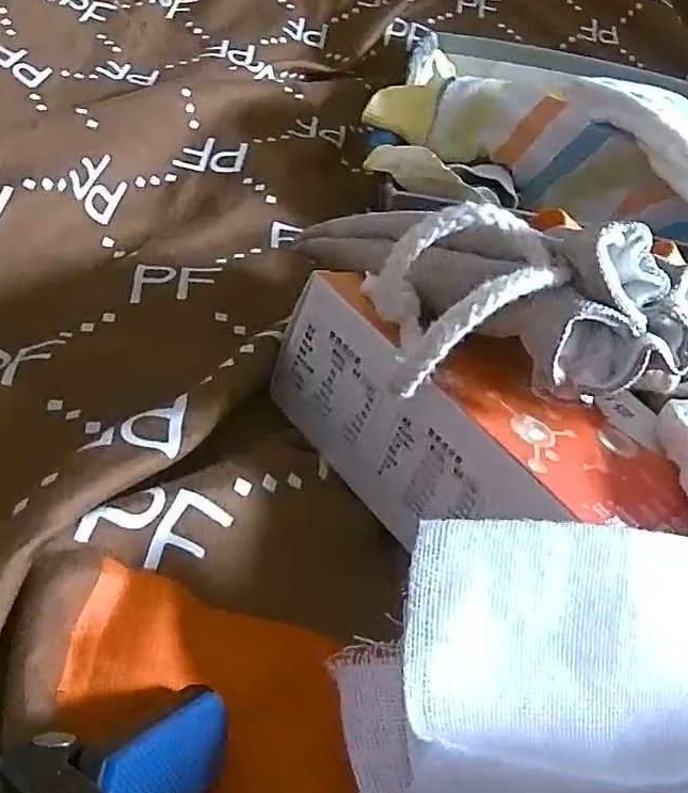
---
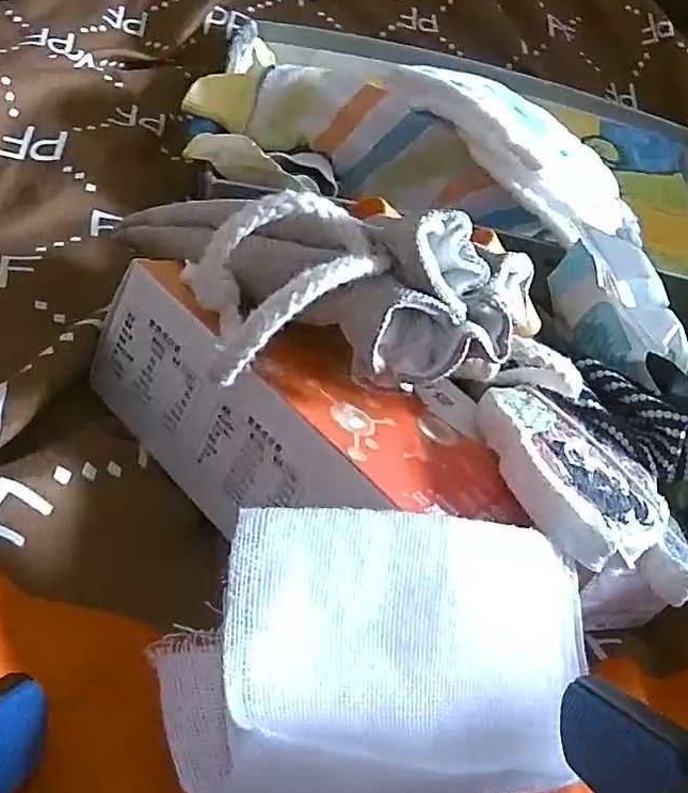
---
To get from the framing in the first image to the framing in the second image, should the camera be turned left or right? Right
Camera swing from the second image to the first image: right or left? Left
